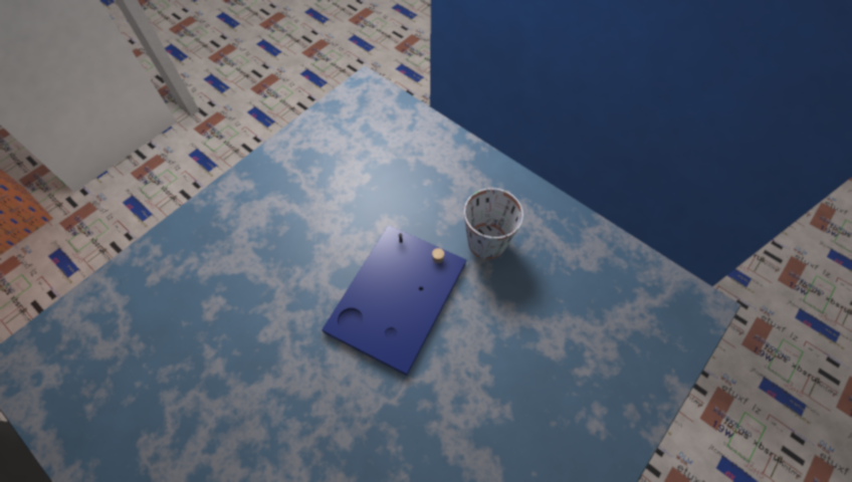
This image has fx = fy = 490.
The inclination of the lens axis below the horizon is 61°.
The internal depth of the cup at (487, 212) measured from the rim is 3 inches.
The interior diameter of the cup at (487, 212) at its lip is 3 inches.
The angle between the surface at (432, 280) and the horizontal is 0°.
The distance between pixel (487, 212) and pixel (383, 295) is 8 inches.
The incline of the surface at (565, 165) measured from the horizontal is 90°.
